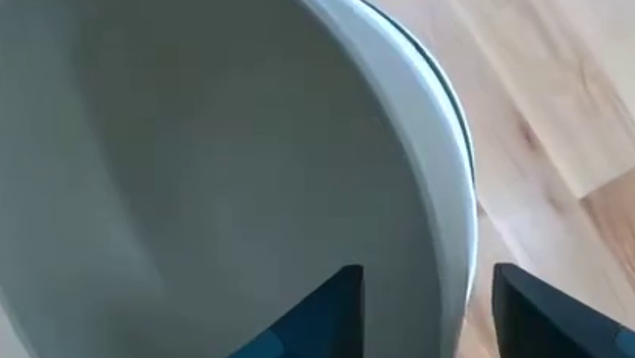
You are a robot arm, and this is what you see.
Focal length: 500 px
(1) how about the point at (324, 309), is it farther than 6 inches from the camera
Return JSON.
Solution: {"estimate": false}
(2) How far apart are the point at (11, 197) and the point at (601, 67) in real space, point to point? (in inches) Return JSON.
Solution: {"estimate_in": 9.9}
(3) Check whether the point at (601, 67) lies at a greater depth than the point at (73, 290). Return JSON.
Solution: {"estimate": true}
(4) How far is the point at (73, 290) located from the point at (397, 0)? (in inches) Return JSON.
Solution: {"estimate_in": 7.7}
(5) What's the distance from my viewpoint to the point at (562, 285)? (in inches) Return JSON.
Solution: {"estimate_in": 10.4}
